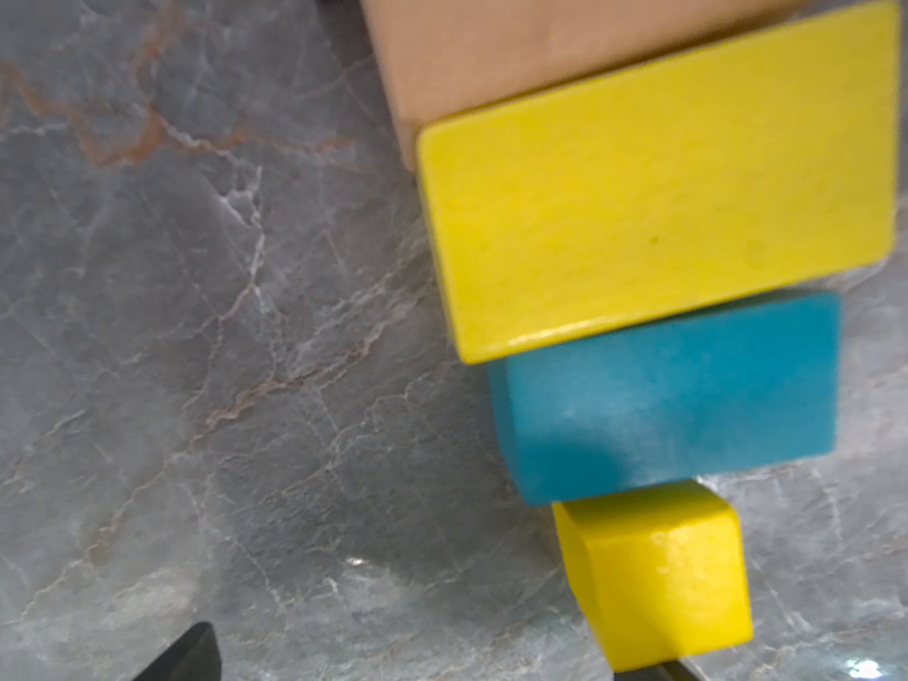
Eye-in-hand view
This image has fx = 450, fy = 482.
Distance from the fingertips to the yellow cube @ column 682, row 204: 9 cm.
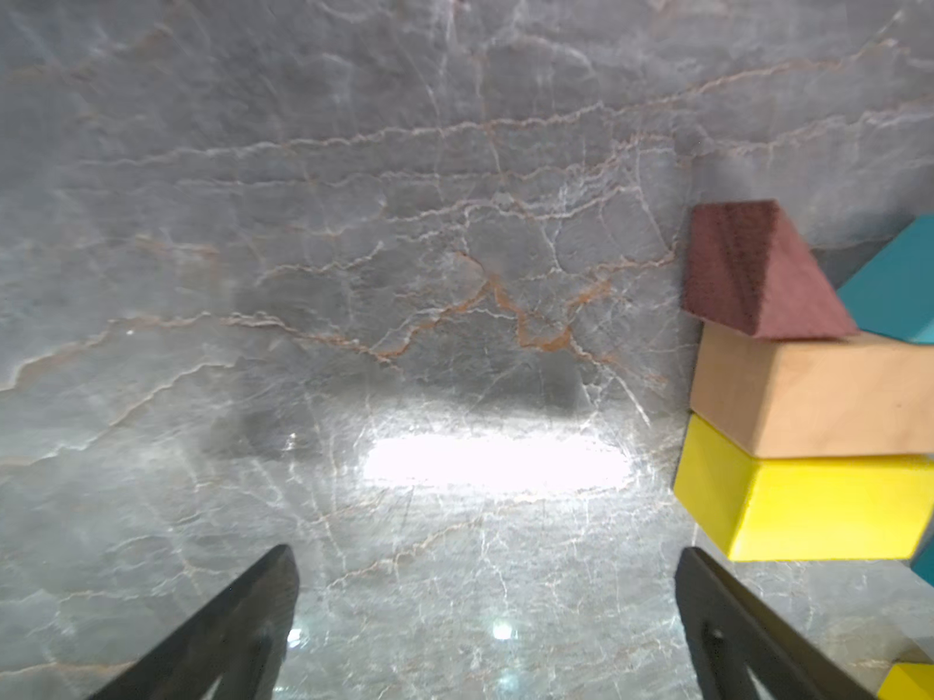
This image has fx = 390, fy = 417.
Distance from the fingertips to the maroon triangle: 9 cm.
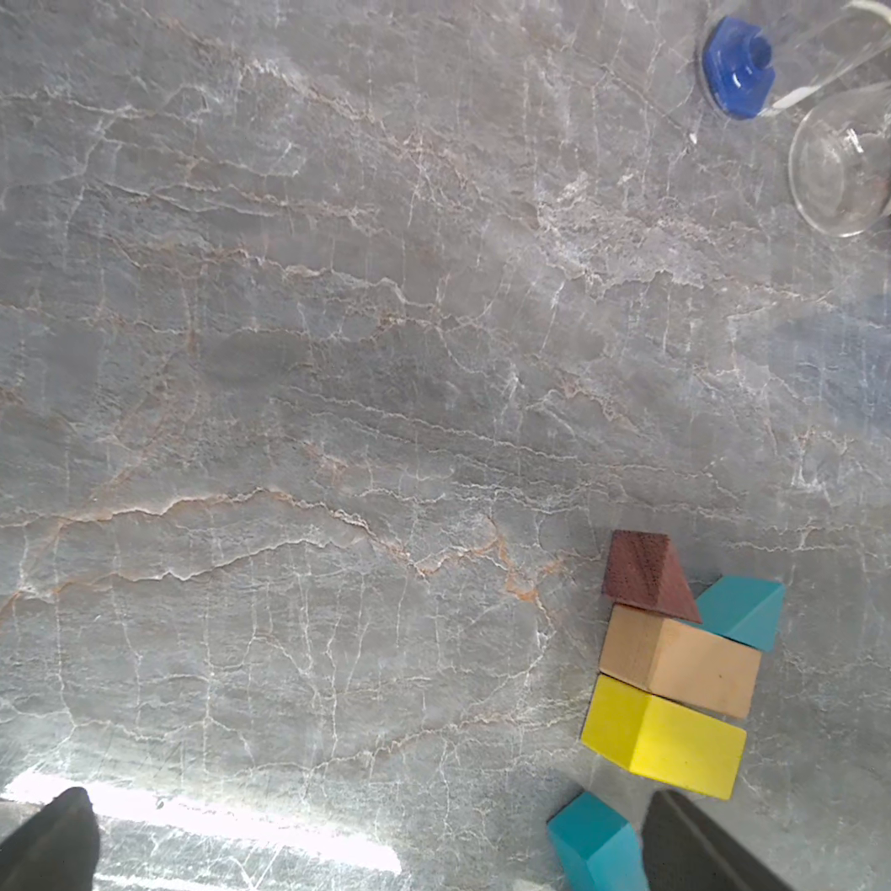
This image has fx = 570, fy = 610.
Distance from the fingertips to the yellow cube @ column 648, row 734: 17 cm.
